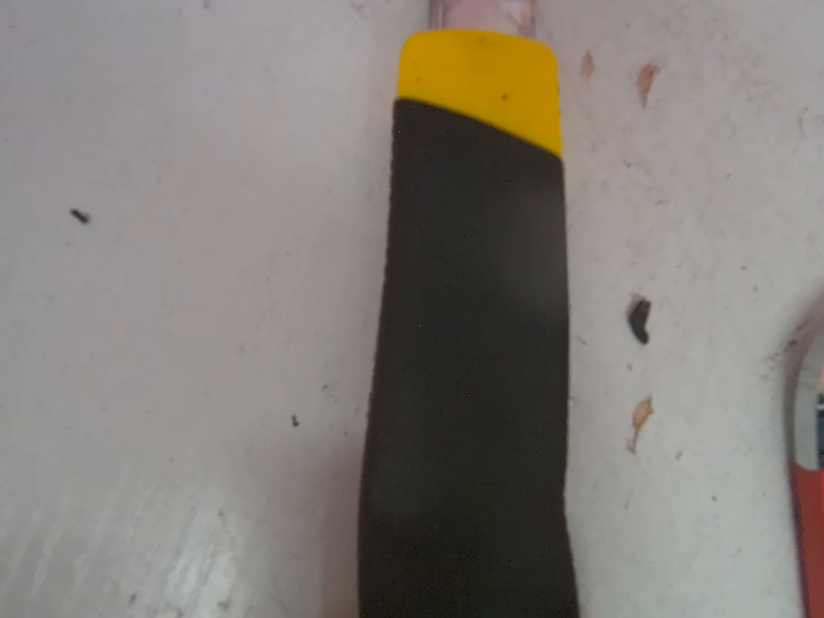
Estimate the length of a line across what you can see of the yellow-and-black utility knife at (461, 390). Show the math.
Actual size: about 3.3 cm
Edge pixels: (371, 394), (567, 386)
Apparent size = sqrt((567 - 371)^2 + (394 - 386)^2) = 196 px
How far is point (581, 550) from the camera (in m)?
0.107
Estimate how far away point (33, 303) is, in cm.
9.2
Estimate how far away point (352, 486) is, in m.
0.101
